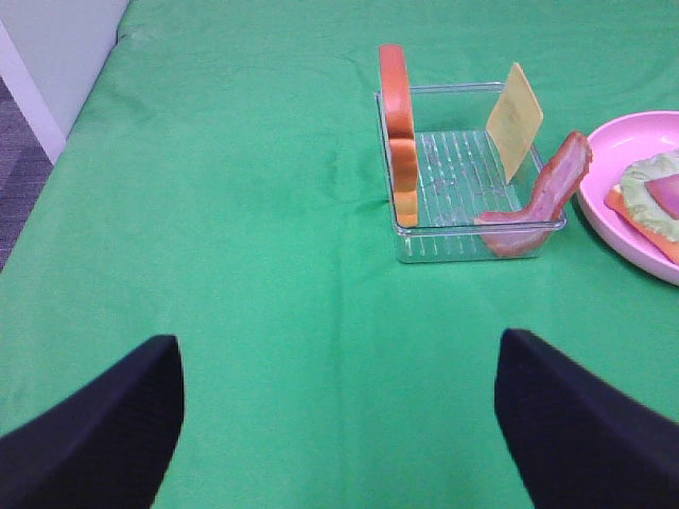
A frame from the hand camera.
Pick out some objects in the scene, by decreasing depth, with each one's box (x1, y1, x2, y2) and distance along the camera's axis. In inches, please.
1. pink plate: [577, 111, 679, 285], 20.4 in
2. wire dish rack: [376, 82, 567, 263], 20.1 in

